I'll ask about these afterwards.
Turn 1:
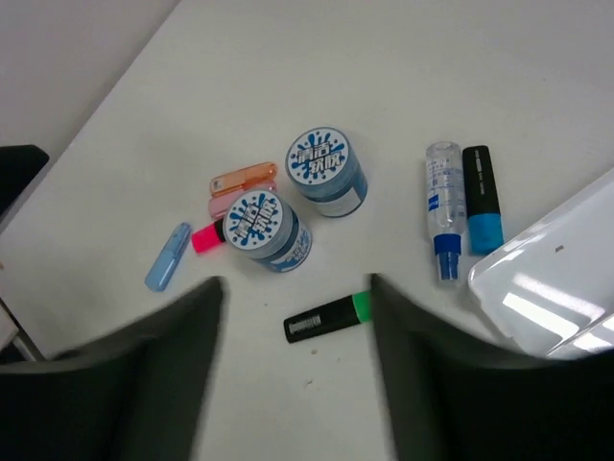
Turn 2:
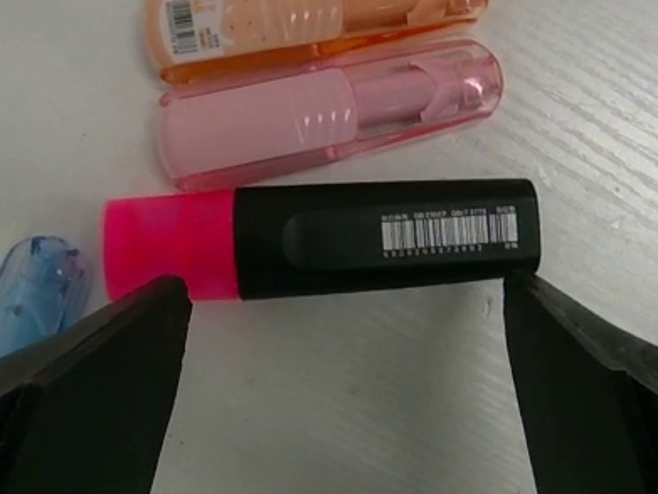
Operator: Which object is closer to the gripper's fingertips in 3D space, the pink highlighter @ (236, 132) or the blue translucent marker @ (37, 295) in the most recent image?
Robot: pink highlighter
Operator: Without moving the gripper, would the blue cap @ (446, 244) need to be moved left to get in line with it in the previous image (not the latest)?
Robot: Yep
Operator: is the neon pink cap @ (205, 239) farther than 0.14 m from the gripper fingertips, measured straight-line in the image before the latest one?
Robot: Yep
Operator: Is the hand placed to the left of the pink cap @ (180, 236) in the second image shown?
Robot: Nope
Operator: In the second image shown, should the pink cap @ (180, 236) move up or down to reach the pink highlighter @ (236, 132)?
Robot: up
